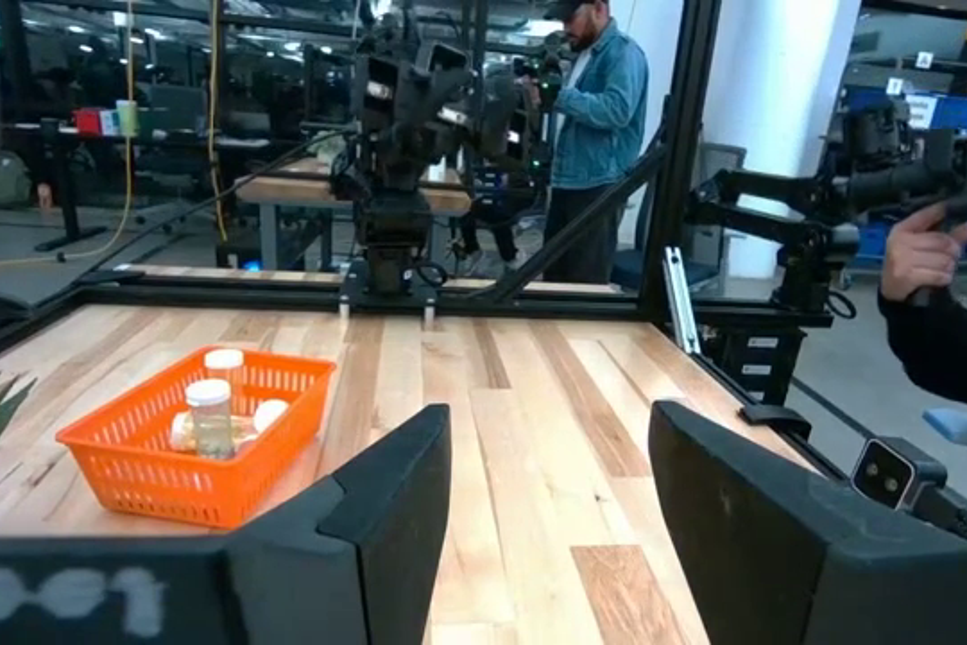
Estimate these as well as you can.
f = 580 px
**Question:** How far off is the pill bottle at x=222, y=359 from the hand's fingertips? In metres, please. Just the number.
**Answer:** 0.372

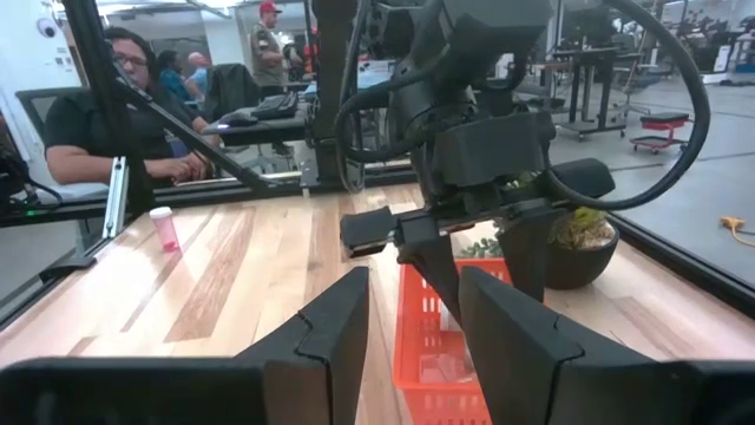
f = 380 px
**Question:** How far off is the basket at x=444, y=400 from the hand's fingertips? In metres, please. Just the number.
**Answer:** 0.162

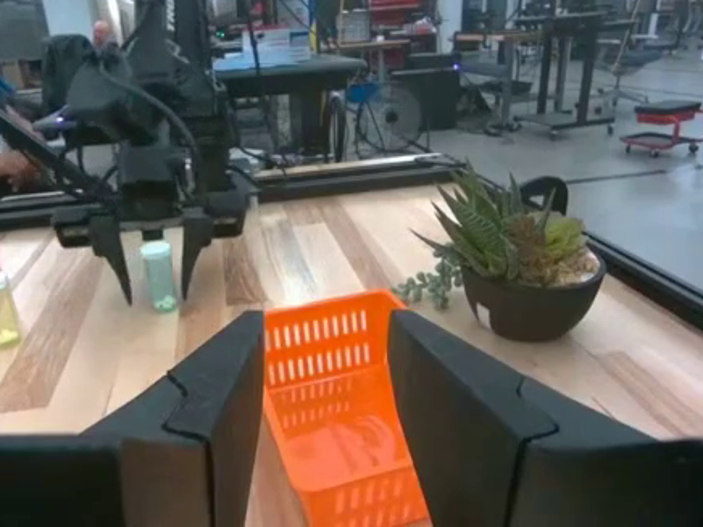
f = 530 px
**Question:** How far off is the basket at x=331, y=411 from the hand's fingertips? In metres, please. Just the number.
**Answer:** 0.252

